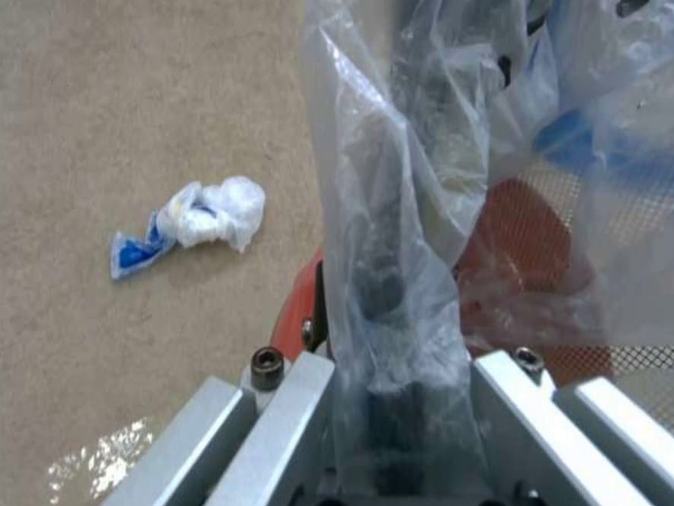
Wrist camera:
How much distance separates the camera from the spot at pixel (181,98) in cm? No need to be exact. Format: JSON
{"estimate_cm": 58}
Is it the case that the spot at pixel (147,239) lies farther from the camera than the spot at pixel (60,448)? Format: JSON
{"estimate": true}
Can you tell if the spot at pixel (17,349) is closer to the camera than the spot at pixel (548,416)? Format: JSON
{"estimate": false}
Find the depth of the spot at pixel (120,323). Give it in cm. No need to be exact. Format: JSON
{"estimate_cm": 44}
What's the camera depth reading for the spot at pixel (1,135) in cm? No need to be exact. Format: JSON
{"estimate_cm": 48}
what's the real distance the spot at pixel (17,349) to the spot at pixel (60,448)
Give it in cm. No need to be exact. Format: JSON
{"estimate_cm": 10}
